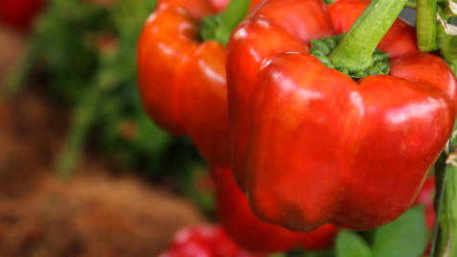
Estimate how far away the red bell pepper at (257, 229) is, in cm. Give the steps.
Opposite edges: (211, 170), (334, 238)
Physical span ≈ 11.4 cm
Span in pixels = √((334 - 211)² + (238 - 170)²) = 141 px
Focal length ≈ 1550 px
Distance from the camera = focal length · physical span / span in pixels = 1550 · 11.4 / 141 = 125.3 cm
